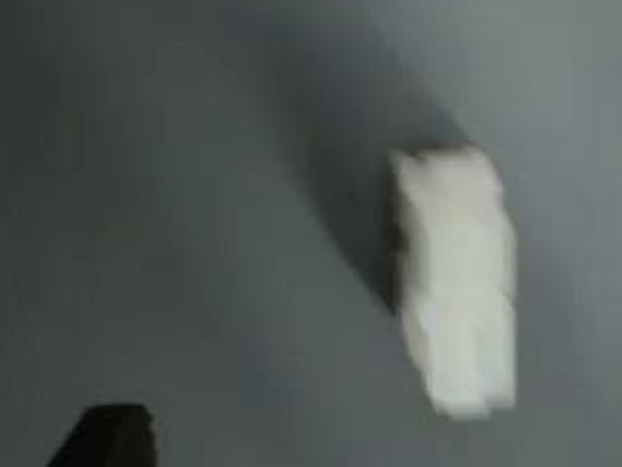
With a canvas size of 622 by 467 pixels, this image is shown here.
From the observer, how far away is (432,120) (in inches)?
6.17

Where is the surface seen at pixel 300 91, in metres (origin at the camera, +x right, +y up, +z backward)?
(-0.001, 0.018, -0.155)

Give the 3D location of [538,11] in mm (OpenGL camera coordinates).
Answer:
(28, 27, -152)

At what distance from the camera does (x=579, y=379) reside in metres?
0.170

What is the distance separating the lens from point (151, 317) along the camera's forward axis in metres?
0.166

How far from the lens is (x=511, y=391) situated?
6.72 inches

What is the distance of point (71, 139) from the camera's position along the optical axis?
15.7cm

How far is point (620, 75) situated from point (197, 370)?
67 millimetres

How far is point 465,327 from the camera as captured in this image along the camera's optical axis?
148mm

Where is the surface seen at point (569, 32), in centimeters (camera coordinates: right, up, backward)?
(3.2, 2.5, -15.3)

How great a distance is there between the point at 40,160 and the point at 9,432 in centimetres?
3.8

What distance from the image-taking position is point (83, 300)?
16.5cm

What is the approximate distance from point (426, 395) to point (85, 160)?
5.5cm

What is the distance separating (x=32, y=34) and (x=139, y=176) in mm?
22

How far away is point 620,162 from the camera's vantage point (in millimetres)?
159

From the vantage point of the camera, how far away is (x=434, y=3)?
15.1cm

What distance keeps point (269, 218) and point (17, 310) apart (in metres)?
0.035
